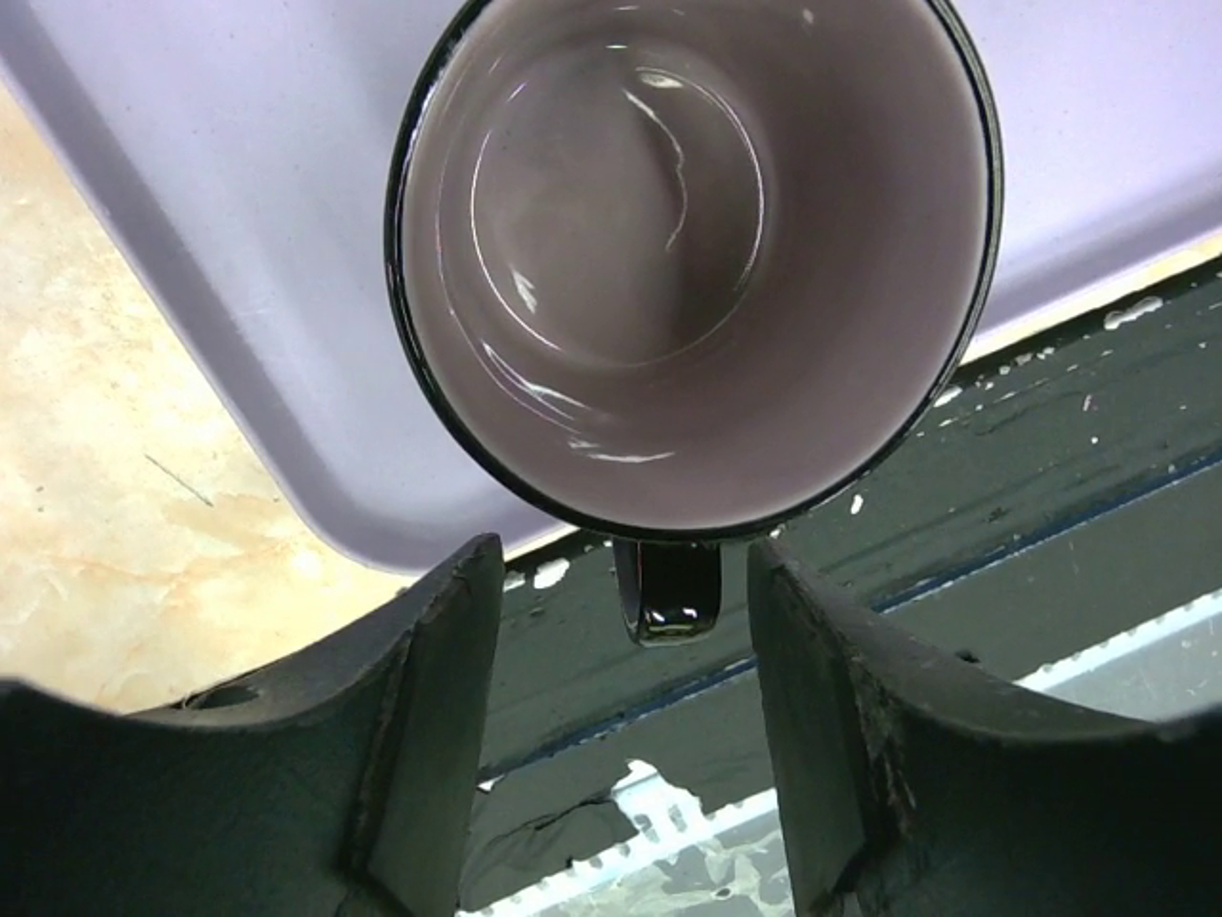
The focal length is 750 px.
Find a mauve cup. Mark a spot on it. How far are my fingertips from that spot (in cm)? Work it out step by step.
Where the fingertips would meet: pixel (625, 556), depth ~ 14.9 cm
Mauve cup: pixel (694, 228), depth ~ 17.6 cm
Ahead = object depth - fingertip depth = 17.6 - 14.9 = 2.7 cm
Right of the fingertips ~ 1.6 cm
Down from the fingertips ~ -7.4 cm
Total distance = sqrt(ahead**2 + right**2 + down**2) = sqrt(2.7**2 + 1.6**2 + (-7.4)**2) = 8.0 cm
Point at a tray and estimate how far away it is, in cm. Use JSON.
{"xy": [222, 128], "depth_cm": 16.0}
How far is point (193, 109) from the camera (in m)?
0.158
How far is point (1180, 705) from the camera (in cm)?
28.3
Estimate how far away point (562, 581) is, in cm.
22.0
